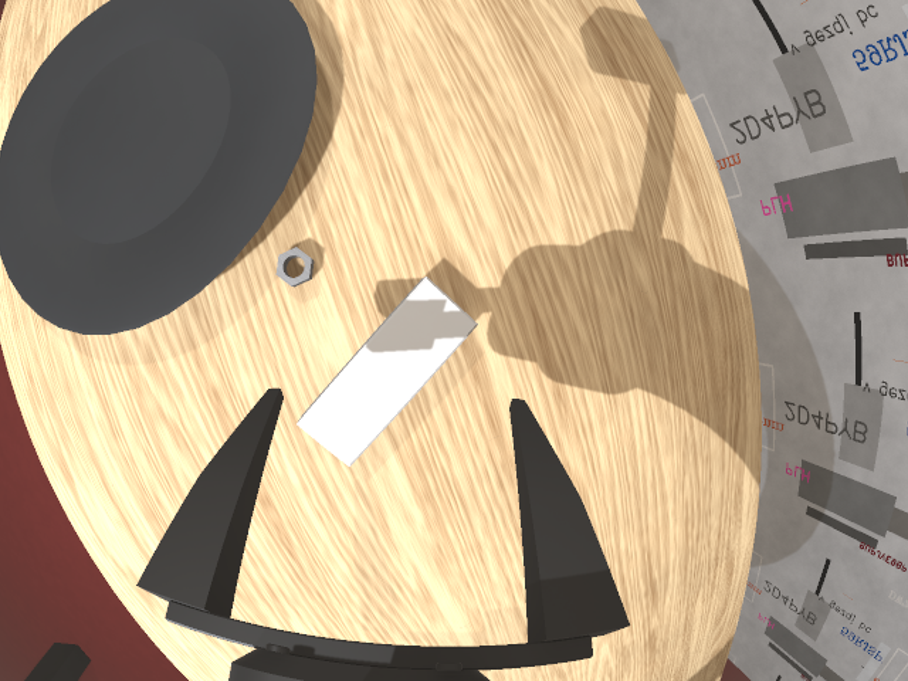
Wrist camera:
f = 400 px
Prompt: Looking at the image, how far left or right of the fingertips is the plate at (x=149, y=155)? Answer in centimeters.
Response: 14.1 cm left.

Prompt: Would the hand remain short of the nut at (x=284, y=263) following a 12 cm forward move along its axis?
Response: No.

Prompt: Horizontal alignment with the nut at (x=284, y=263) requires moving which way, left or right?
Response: Left.

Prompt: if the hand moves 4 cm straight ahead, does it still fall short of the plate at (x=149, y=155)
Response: Yes.

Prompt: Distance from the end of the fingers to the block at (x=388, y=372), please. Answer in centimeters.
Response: About 4.6 cm.

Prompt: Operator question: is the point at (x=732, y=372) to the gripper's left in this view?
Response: No.

